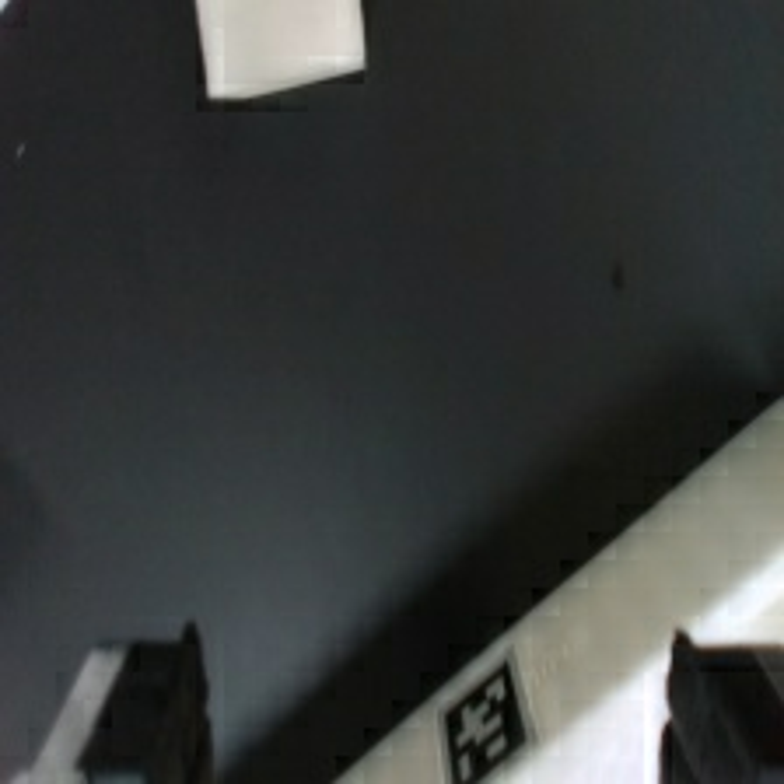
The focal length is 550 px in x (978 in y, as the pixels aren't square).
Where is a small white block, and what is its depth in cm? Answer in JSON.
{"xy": [281, 43], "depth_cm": 10.8}
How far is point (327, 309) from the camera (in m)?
0.145
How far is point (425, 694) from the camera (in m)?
0.163
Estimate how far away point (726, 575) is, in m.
0.132
